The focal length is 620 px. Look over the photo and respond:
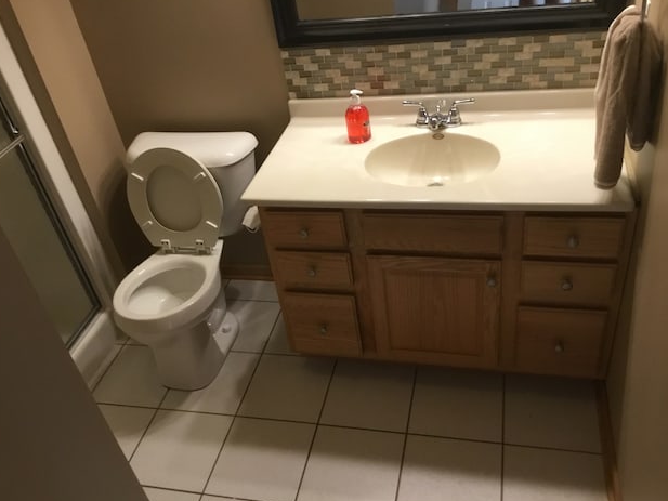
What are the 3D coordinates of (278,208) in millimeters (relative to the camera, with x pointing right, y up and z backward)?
(-151, 115, -1708)

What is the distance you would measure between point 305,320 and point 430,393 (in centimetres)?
47

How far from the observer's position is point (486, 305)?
5.69 feet

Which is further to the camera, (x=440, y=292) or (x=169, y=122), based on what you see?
(x=169, y=122)

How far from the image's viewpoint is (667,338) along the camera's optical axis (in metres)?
1.17

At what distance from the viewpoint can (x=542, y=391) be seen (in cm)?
195

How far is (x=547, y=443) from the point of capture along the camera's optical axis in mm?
1803

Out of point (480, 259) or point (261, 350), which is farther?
point (261, 350)

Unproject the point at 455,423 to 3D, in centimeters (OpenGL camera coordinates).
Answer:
(37, -53, -190)

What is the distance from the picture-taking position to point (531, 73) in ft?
6.04

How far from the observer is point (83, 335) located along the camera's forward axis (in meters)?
2.25

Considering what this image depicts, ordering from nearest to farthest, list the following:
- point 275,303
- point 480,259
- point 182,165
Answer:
point 480,259
point 182,165
point 275,303

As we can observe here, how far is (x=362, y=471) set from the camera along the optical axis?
1809mm

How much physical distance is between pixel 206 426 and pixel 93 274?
2.34ft

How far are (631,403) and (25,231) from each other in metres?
1.83

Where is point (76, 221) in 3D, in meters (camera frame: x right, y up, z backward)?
(-0.89, 0.10, -2.15)

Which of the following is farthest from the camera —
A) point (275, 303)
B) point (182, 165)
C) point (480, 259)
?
point (275, 303)

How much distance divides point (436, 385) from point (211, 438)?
74 centimetres

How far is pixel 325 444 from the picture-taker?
6.23 feet

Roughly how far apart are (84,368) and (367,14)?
155 centimetres

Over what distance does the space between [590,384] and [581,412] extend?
0.11 metres

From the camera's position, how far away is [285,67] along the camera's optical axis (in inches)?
79.1

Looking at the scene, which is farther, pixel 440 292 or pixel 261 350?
pixel 261 350
